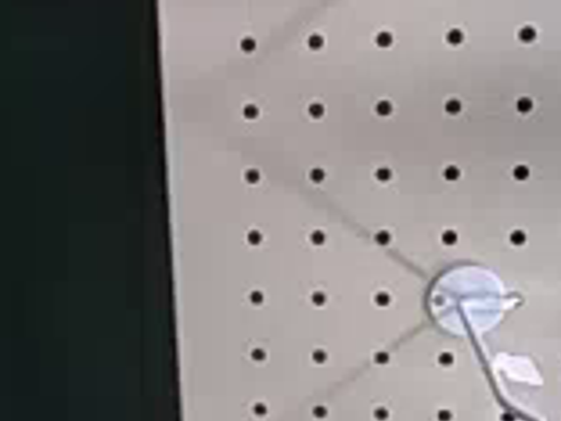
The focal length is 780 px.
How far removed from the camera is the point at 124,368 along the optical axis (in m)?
0.394

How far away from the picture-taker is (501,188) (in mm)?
344

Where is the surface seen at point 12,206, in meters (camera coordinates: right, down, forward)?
(-0.133, -0.002, 0.375)

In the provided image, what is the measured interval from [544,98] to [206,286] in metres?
0.167

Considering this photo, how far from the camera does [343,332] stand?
1.196ft

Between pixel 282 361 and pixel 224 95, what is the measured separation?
0.128m

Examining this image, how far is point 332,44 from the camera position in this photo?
333 mm

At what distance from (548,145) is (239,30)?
139 millimetres

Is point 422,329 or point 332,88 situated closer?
point 332,88

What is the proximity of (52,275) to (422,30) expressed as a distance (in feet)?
0.689

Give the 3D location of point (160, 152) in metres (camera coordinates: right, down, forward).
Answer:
(-0.058, -0.027, 0.365)

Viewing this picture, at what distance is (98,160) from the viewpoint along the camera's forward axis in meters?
0.367

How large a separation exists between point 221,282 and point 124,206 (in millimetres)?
60

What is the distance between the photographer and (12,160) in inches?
14.55

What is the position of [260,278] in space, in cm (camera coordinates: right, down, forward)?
(-1.0, 3.1, 36.1)

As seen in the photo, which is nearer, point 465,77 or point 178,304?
point 465,77

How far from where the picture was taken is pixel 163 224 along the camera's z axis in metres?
0.374

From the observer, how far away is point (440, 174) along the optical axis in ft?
1.128

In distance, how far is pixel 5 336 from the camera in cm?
39.2

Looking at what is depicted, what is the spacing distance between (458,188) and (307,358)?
0.104 metres
